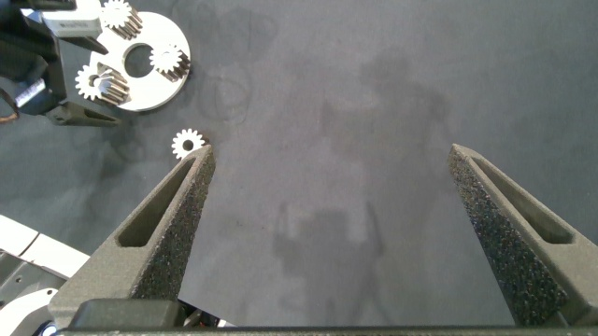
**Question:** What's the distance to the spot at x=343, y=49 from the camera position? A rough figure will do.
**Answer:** 40 cm

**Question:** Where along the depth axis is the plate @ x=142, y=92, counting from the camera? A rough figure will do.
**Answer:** 40 cm

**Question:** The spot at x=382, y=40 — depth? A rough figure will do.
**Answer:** 40 cm

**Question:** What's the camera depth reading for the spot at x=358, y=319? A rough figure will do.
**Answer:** 36 cm

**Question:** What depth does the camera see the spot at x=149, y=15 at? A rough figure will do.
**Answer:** 41 cm

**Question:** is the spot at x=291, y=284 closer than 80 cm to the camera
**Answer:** yes

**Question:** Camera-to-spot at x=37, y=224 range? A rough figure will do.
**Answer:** 40 cm

